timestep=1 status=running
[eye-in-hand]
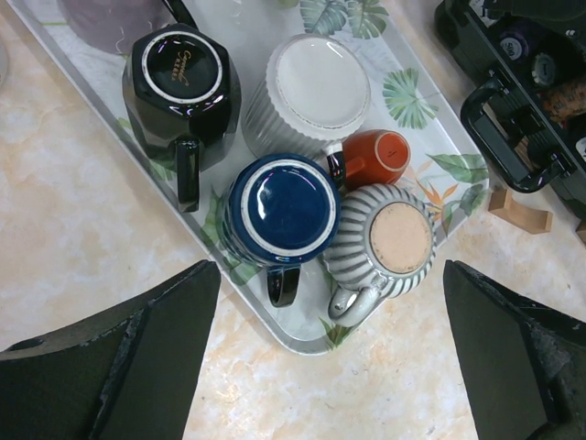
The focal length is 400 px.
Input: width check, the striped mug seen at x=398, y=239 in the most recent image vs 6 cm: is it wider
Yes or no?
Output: Yes
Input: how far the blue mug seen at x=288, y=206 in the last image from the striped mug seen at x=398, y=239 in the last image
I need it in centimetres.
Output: The 3D distance between the blue mug seen at x=288, y=206 in the last image and the striped mug seen at x=398, y=239 in the last image comes to 9.7 cm.
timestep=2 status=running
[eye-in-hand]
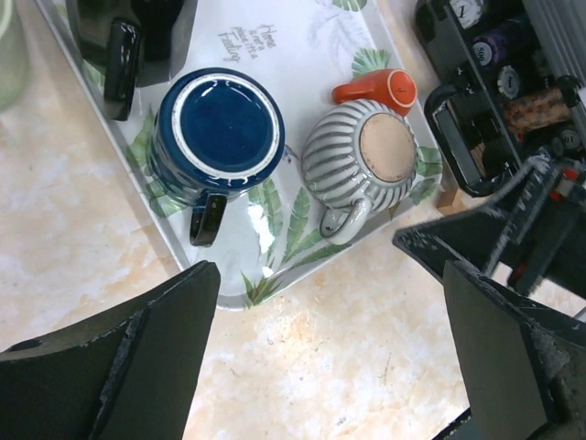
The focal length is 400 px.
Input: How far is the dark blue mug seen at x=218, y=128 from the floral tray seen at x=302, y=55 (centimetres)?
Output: The segment joining the dark blue mug seen at x=218, y=128 and the floral tray seen at x=302, y=55 has a length of 17.5 cm.
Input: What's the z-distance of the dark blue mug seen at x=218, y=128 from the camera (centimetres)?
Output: The dark blue mug seen at x=218, y=128 has a depth from the camera of 25.7 cm.
